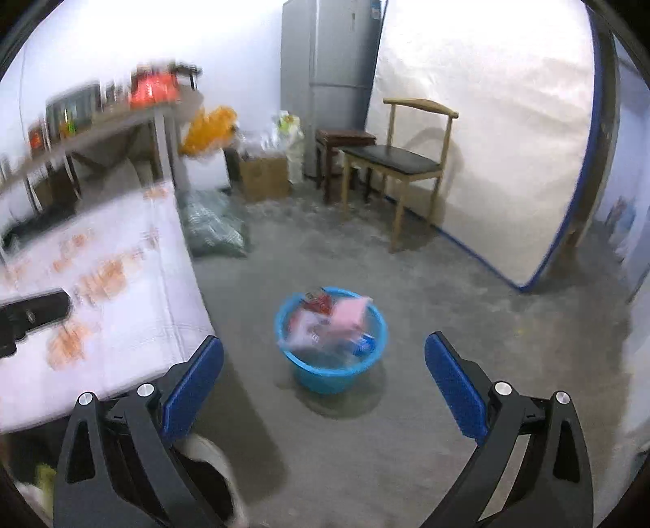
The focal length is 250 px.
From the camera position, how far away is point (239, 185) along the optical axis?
1.684m

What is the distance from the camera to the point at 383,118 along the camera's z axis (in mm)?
1453

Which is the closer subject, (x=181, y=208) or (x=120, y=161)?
(x=181, y=208)

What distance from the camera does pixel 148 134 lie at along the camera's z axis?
122.0 cm

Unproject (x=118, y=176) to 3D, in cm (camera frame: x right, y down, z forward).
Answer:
(-115.4, -51.8, 98.6)

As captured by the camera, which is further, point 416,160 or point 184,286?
point 416,160

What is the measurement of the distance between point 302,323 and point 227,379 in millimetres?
336

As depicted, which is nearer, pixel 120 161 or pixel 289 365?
pixel 289 365

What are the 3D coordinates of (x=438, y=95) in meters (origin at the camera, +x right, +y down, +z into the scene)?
(0.653, -0.973, 1.040)

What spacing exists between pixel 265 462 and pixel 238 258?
0.850m

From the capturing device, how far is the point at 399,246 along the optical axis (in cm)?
120.8

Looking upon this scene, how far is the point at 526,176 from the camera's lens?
0.795 meters

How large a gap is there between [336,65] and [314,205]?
1065mm

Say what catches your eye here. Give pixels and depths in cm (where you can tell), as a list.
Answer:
- wooden chair (400, 163): 97.0 cm
- cardboard box (264, 175): 144.7 cm
- leaning mattress (488, 122): 86.7 cm
- red wrapper (319, 303): 58.6 cm
- pink packet (349, 315): 57.1 cm
- blue plastic basin (331, 368)

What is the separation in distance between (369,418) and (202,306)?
0.532 m

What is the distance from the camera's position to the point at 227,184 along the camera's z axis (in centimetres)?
158.8

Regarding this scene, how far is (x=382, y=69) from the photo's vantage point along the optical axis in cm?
128.7

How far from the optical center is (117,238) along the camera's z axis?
0.348 metres
